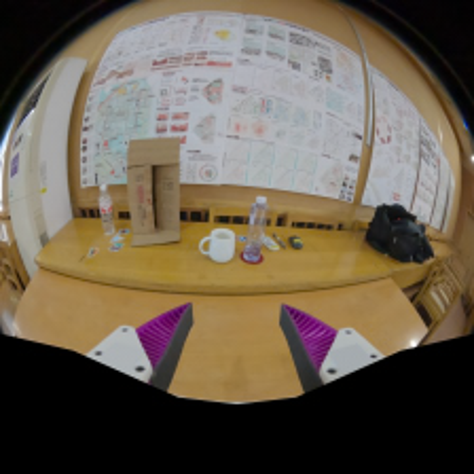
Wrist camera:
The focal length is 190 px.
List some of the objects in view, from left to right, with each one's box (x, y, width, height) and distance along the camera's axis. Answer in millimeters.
1. clear plastic bottle: [99, 184, 15, 51]; 625 mm
2. cardboard box: [127, 138, 53, 107]; 671 mm
3. white mug: [199, 229, 36, 33]; 602 mm
4. wooden chair: [209, 205, 68, 21]; 935 mm
5. clear plastic bottle: [243, 197, 24, 65]; 617 mm
6. wooden chair: [286, 212, 57, 19]; 1005 mm
7. small black object: [288, 235, 15, 15]; 797 mm

